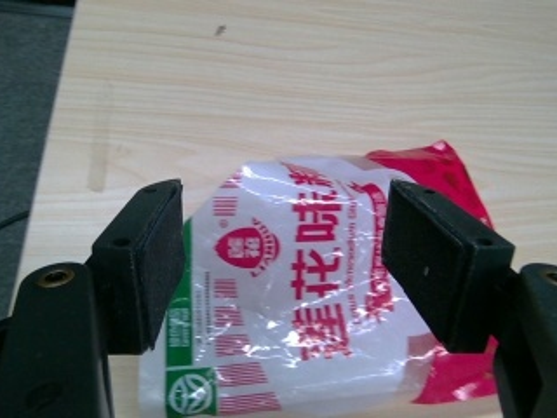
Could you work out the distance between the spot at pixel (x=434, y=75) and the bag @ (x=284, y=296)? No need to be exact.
Best guess: 26 cm.
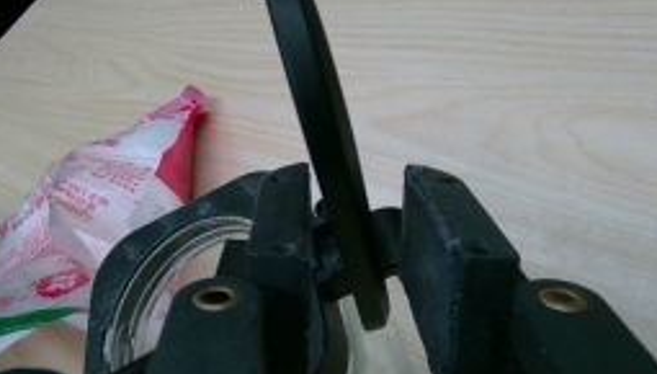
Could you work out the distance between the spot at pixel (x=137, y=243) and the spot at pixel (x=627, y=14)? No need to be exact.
Best guess: 22 cm.
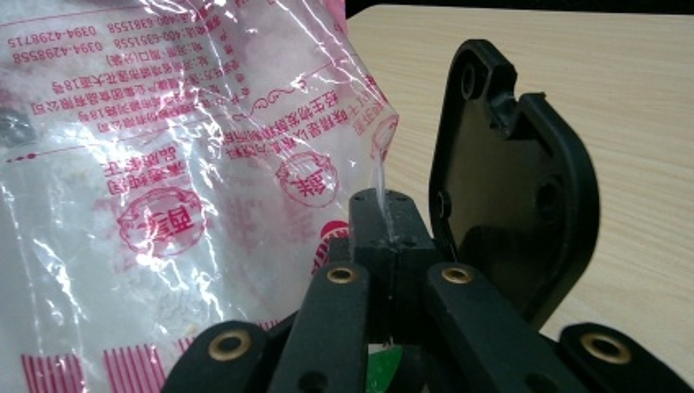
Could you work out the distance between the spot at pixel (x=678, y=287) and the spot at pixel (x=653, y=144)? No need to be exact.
Best guess: 12 cm.
